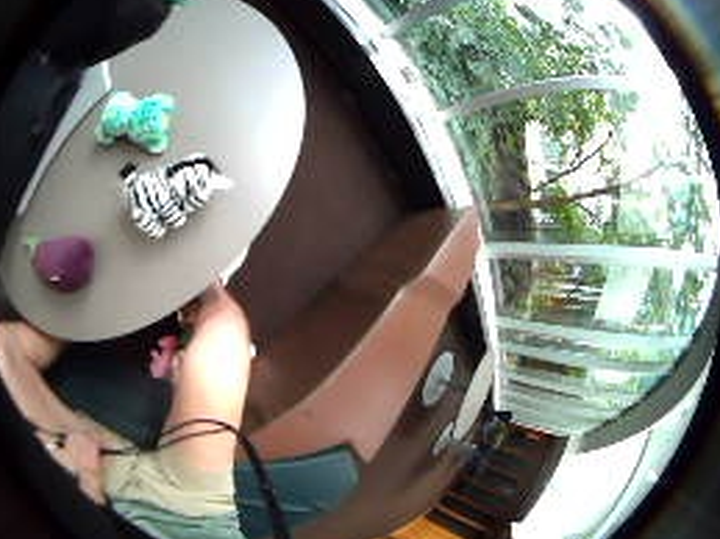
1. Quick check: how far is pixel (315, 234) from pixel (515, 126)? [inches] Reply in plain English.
From pixel (315, 234) to pixel (515, 126) it is 57.8 inches.
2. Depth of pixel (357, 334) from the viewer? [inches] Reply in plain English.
Pixel (357, 334) appears at a camera distance of 27.3 inches.
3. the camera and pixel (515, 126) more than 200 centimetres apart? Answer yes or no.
No.
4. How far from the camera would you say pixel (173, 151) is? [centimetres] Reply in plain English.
The distance between the lens and pixel (173, 151) is 25.3 centimetres.
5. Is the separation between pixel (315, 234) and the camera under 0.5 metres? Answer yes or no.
No.
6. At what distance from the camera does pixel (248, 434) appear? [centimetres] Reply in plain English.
From the viewpoint of this photo, pixel (248, 434) is 45.5 centimetres away.
